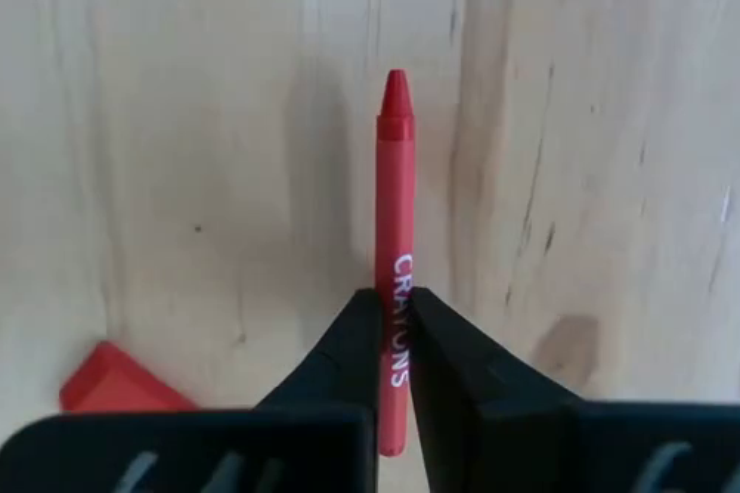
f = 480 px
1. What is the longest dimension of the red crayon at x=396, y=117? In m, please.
Around 0.082 m.
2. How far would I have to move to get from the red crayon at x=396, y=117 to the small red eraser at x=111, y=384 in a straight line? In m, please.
Around 0.090 m.
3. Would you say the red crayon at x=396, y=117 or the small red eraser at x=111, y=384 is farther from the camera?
The small red eraser.
